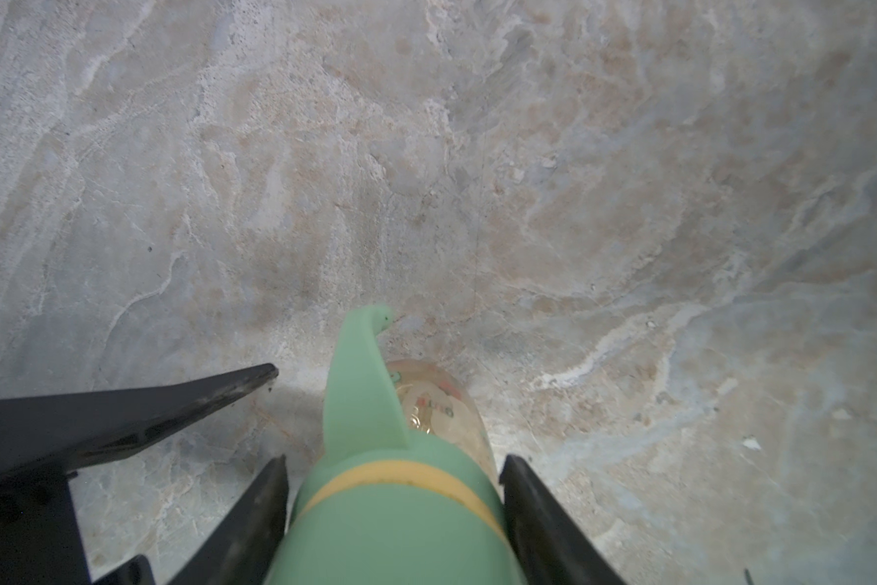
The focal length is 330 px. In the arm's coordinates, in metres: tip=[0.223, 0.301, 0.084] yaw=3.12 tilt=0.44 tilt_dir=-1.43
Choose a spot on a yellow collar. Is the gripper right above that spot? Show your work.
Yellow collar: pixel (402, 476)
Spot straight below the gripper: (417, 387)
Error right in the image ≈ 0.001 m
Error up in the image ≈ 0.013 m (measured parallel to the ground, though from here the point appears below the landing spot)
Image right, in the arm's axes = (cos(yaw), sin(yaw)) = (cos(3.12), sin(3.12)) = (-1.000, 0.022)
Image up, in the arm's axes = (-sin(yaw), cos(yaw)) = (-0.022, -1.000)
Move = error right × image right + error up × image up = 0.001 × (-1.000, 0.022) + 0.013 × (-0.022, -1.000) = (-0.001, -0.013) m
Goal = tip + move = (0.223, 0.301) + (-0.001, -0.013) = (0.222, 0.288) m
Length of the move = √((-0.001)² + (-0.013)²) = 0.013 m
Lined up (within 0.02 m)? 0.013 < 0.02, so yes
